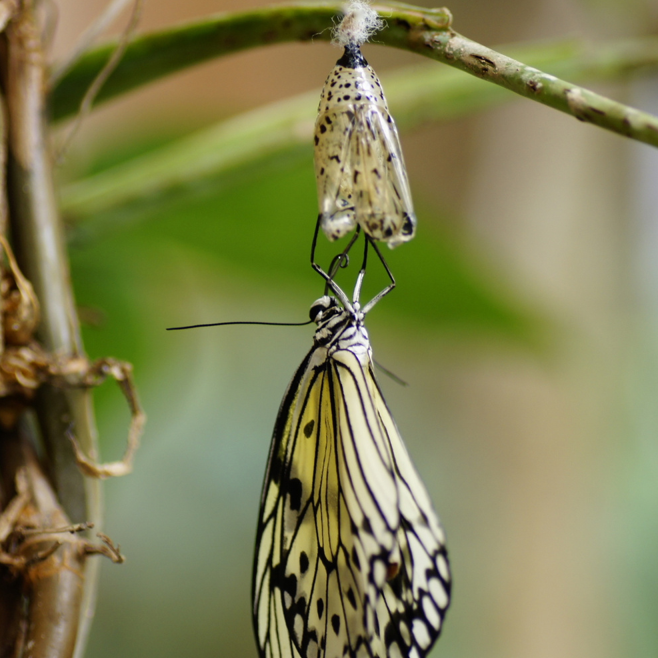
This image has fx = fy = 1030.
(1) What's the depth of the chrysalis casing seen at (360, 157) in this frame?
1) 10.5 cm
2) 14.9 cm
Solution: 2) 14.9 cm
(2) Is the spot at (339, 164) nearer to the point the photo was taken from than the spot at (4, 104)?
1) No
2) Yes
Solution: 2) Yes
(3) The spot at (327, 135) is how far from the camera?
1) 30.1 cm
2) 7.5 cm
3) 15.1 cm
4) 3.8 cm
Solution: 3) 15.1 cm
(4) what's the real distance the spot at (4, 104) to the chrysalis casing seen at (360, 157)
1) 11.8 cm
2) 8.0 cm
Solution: 2) 8.0 cm
